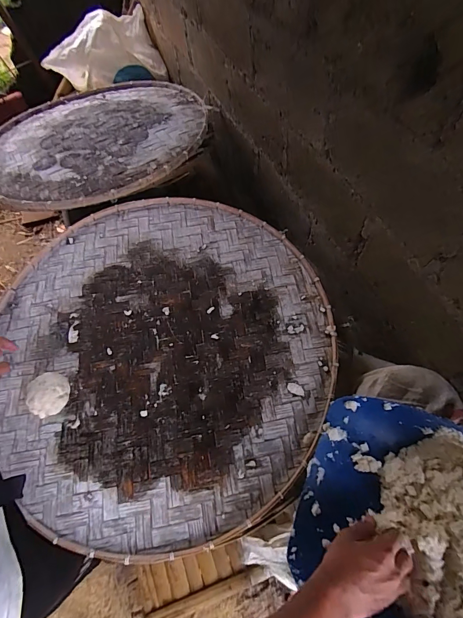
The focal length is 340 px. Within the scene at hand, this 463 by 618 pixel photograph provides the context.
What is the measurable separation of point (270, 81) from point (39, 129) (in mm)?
732

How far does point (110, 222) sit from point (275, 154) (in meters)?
0.47

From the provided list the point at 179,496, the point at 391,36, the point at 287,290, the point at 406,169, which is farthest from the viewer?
the point at 287,290

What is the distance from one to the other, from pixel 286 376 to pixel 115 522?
38.4cm

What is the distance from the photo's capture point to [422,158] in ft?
1.56

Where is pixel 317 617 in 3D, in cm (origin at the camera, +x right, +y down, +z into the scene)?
(9.0, 32.3, 37.9)

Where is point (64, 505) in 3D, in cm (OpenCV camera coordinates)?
(-28.6, 33.4, 59.7)

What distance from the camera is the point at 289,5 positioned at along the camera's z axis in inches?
22.56

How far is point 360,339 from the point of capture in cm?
91.9

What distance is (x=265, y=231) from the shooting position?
0.80 metres

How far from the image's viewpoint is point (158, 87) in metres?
1.15

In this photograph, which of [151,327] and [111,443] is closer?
[111,443]

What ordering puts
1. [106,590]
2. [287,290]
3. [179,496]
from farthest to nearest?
[106,590], [287,290], [179,496]

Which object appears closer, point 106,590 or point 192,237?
point 192,237

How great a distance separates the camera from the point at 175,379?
66.3cm

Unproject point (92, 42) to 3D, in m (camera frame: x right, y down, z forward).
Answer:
(-0.498, -0.955, 1.138)

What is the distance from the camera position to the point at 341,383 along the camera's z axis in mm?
727

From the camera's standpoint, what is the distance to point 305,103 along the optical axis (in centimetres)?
65.8

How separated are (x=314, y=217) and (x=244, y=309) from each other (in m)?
0.33

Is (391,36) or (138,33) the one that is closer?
(391,36)

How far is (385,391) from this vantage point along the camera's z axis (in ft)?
2.09

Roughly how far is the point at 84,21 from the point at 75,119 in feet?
1.54

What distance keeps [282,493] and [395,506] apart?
6.97 inches
